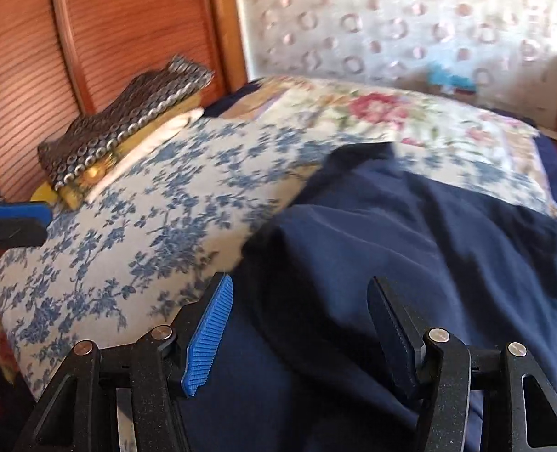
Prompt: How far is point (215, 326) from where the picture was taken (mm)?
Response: ~83 mm.

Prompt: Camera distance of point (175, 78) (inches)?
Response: ~16.0 in.

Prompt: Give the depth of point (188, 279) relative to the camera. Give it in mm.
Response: ~233 mm.

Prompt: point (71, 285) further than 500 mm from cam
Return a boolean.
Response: False

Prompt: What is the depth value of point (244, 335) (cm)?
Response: ~15.4 cm.

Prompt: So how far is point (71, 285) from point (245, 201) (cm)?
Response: ~21.7 cm.

